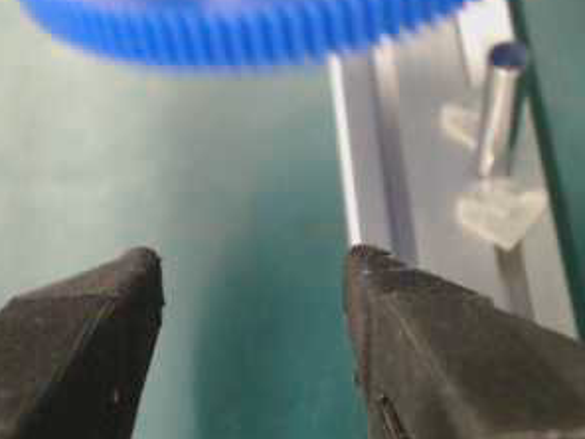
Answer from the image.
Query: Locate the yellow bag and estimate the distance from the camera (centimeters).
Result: Not in view
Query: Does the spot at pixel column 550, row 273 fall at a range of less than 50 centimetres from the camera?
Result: Yes
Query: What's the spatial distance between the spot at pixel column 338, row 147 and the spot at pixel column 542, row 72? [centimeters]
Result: 7.4 centimetres
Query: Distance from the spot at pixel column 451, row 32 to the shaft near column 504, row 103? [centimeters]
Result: 9.1 centimetres
